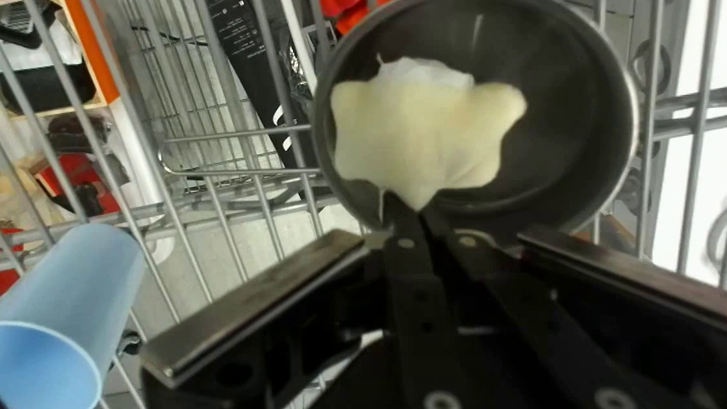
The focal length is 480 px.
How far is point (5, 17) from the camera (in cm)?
51.8
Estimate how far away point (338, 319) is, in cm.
12.2
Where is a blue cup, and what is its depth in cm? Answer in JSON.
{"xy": [39, 344], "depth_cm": 17.1}
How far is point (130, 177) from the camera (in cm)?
66.3
